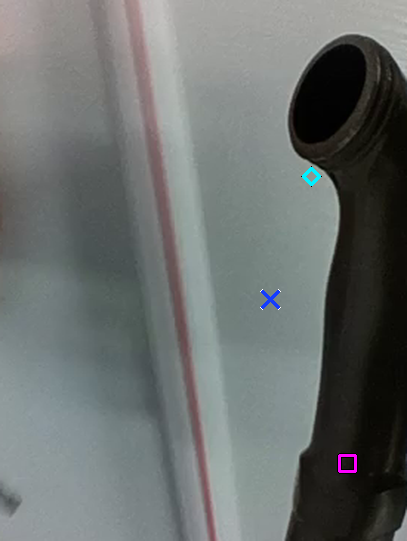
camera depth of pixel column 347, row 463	70 millimeters
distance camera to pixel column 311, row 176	214 millimeters
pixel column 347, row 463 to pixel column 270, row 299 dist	154 millimeters
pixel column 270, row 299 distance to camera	223 millimeters
